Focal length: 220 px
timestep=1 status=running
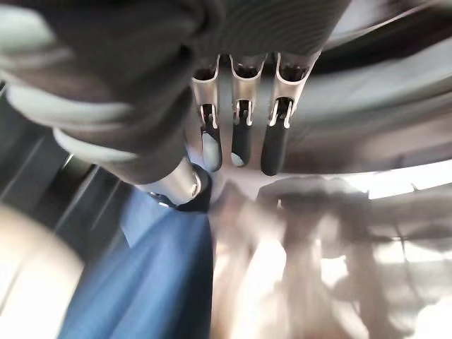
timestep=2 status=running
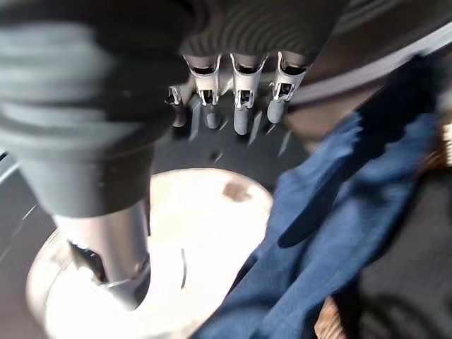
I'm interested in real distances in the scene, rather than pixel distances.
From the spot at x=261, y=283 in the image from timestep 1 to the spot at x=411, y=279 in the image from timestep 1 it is 3.9 in.
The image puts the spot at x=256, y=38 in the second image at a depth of 2.6 in.
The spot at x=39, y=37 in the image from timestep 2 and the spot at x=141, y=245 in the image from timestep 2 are 2.5 in apart.
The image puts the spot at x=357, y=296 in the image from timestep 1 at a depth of 6.0 in.
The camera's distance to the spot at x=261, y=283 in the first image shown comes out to 6.5 in.
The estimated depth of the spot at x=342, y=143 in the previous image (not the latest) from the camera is 6.6 in.
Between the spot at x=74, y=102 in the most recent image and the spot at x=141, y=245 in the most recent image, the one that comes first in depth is the spot at x=74, y=102 in the most recent image.
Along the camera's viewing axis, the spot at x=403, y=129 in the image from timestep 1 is 6.0 in out.
